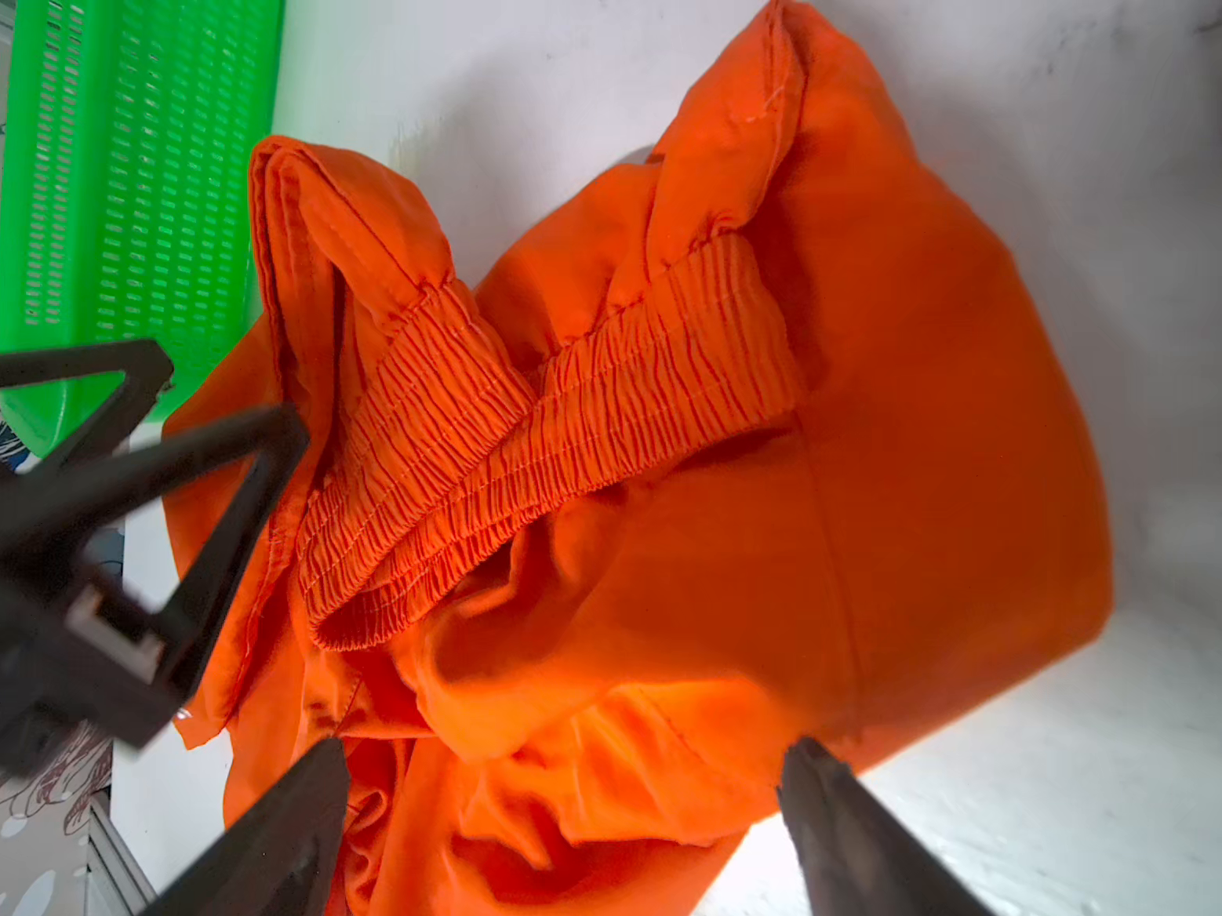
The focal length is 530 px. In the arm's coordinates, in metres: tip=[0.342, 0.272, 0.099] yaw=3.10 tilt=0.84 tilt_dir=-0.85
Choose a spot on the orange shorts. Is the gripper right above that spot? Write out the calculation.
Orange shorts: at (714, 571)
Spot straight below the gripper: (666, 700)
Offset right in the picture: about 0.012 m
Offset up in the picture: about 0.030 m
Picture right, in the arm's axes = (cos(yaw), sin(yaw)) = (cos(3.10), sin(3.10)) = (-0.999, 0.042)
Picture up, in the arm's axes = (-sin(yaw), cos(yaw)) = (-0.042, -0.999)
Move = offset right * picture right + offset up * picture up = 0.012 * (-0.999, 0.042) + 0.030 * (-0.042, -0.999) = (-0.013, -0.029) m
Goal = tip + move = (0.342, 0.272) + (-0.013, -0.029) = (0.329, 0.243) m
Distance to move = sqrt((-0.013)^2 + (-0.029)^2) = 0.032 m
Lined up (within 0.02 m)? 0.032 >= 0.02, so no
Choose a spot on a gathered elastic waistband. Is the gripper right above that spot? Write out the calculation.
Gathered elastic waistband: at (550, 424)
Spot straight below the gripper: (666, 700)
Offset right in the picture: about -0.045 m
Offset up in the picture: about 0.069 m
Picture right, in the arm's axes = (cos(yaw), sin(yaw)) = (cos(3.10), sin(3.10)) = (-0.999, 0.042)
Picture up, in the arm's axes = (-sin(yaw), cos(yaw)) = (-0.042, -0.999)
Move = offset right * picture right + offset up * picture up = -0.045 * (-0.999, 0.042) + 0.069 * (-0.042, -0.999) = (0.042, -0.071) m
Goal = tip + move = (0.342, 0.272) + (0.042, -0.071) = (0.384, 0.201) m
Distance to move = sqrt(0.042^2 + (-0.071)^2) = 0.082 m
Lined up (within 0.02 m)? 0.082 >= 0.02, so no
